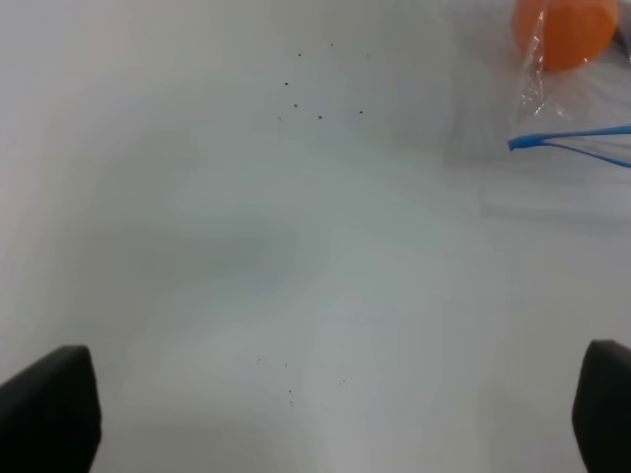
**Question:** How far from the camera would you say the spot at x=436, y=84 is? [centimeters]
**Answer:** About 49.7cm.

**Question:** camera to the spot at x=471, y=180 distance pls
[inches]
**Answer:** About 17.5in.

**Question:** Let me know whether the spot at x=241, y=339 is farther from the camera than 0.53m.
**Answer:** No.

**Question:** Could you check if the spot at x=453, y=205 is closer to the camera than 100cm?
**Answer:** Yes.

